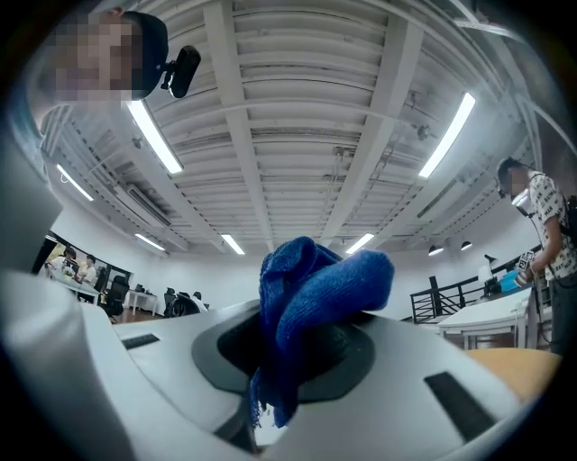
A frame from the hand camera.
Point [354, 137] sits 1.5 m from the camera.
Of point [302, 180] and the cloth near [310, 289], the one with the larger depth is point [302, 180].
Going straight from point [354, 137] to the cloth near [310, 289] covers 2.1 m.
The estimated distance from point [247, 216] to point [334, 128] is 2.4 m.
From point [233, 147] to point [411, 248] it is 5.6 m.
